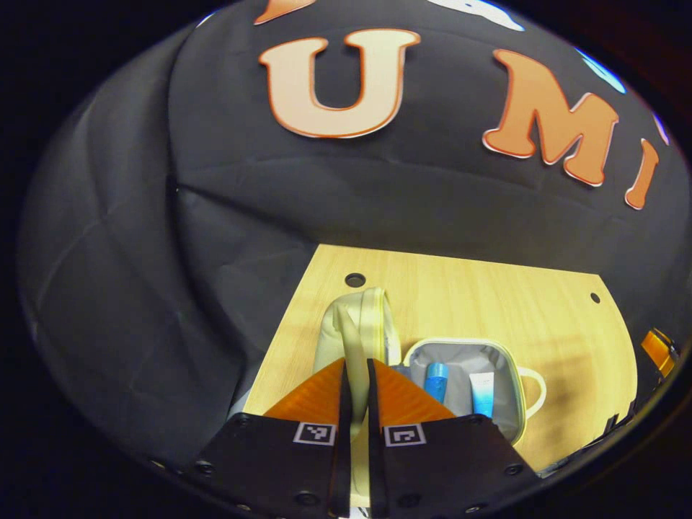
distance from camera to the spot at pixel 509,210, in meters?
roughly 0.453 meters
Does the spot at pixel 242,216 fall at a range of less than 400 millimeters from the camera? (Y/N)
N
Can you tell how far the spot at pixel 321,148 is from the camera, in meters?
roughly 0.457 meters
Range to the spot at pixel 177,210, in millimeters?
roughly 530 millimeters
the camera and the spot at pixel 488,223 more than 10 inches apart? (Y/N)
Y
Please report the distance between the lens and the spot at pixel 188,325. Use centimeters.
roughly 59.6 centimeters
